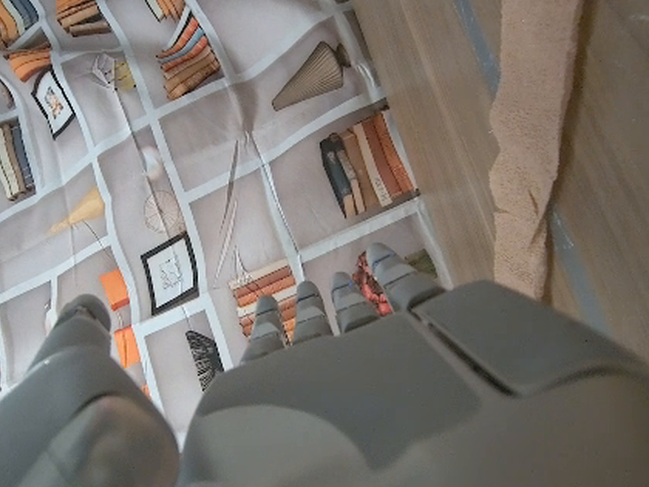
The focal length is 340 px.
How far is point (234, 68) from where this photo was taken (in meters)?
0.597

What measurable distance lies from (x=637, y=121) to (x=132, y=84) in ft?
2.166

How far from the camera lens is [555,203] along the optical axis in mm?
253

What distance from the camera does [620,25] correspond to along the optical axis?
0.177 metres

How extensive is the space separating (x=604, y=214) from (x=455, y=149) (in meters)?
0.175

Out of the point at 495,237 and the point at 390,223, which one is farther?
the point at 390,223

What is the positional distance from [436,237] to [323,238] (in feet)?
0.510

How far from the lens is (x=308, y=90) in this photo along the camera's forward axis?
0.571m

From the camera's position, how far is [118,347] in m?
0.541

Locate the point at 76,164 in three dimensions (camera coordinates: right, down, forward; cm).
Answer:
(-47.7, -14.1, 58.2)

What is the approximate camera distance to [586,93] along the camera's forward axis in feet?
0.671

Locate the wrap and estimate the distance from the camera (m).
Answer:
[538, 104], 0.238 m

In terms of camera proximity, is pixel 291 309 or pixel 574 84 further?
pixel 291 309

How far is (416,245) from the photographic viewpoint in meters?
0.538

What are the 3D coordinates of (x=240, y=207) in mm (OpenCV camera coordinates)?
(-144, -55, 562)

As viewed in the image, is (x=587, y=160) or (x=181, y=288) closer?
(x=587, y=160)

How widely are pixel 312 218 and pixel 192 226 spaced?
209mm

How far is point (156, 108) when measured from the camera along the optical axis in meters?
0.567
